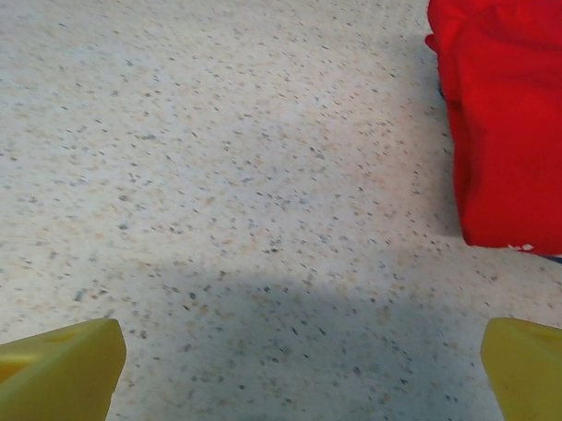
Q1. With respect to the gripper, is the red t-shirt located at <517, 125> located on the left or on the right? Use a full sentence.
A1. To reach the red t-shirt located at <517, 125>, the hand has to go right.

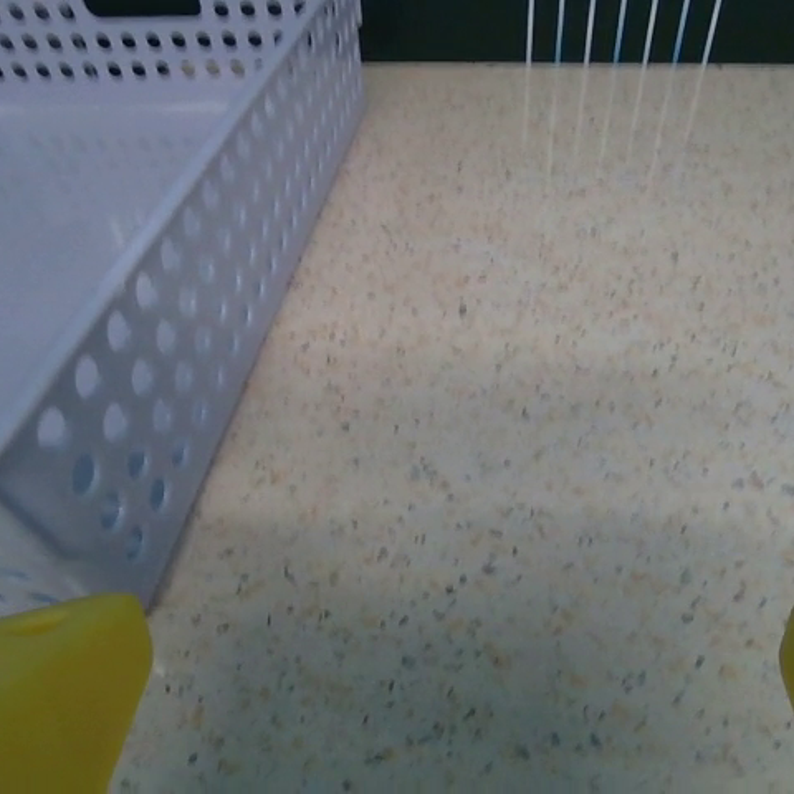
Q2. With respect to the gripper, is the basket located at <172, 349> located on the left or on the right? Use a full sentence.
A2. To reach the basket located at <172, 349>, the hand has to go left.

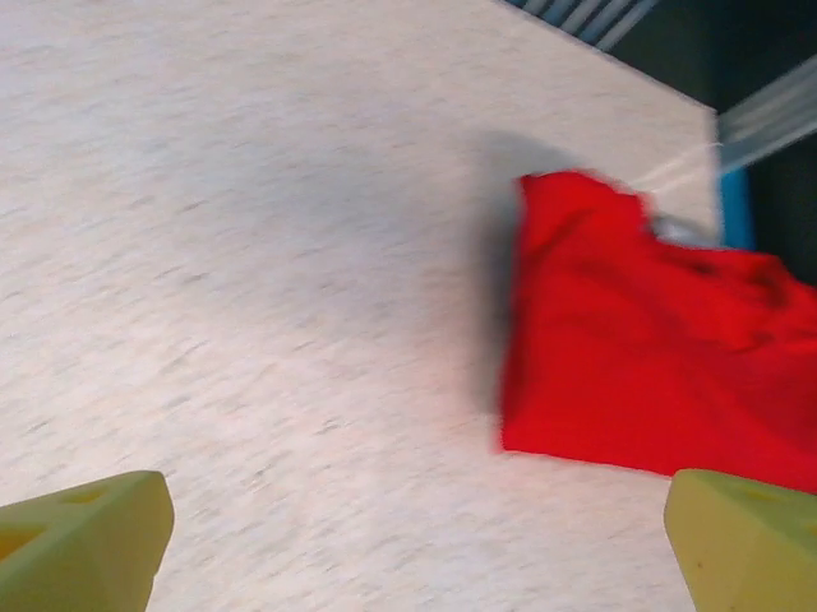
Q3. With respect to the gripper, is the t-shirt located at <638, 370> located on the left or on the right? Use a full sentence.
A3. To reach the t-shirt located at <638, 370>, the hand has to go right.

